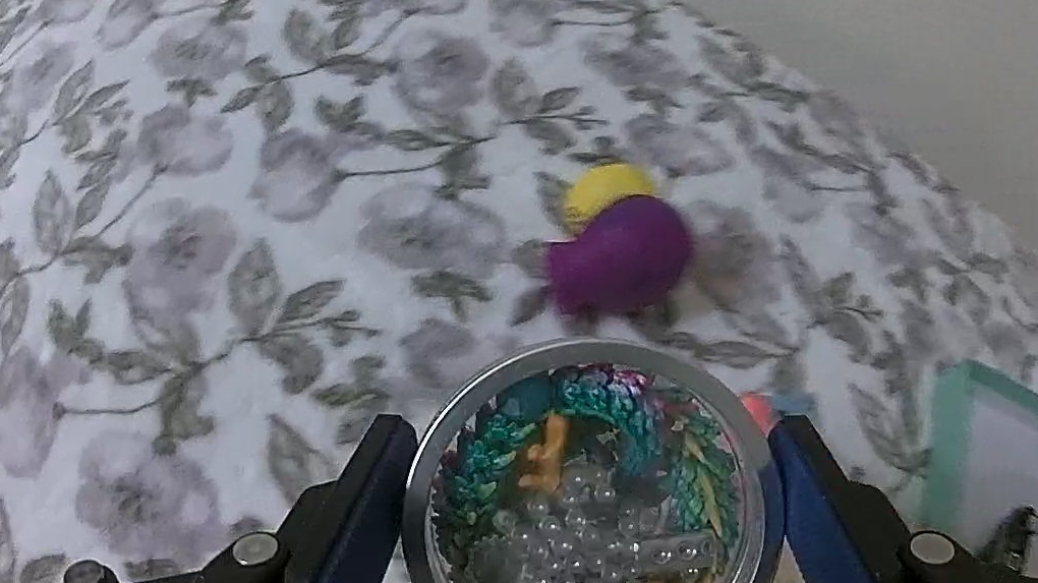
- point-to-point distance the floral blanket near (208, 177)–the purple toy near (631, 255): 23 cm
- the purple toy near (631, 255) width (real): 5 cm
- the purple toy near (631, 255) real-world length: 7 cm
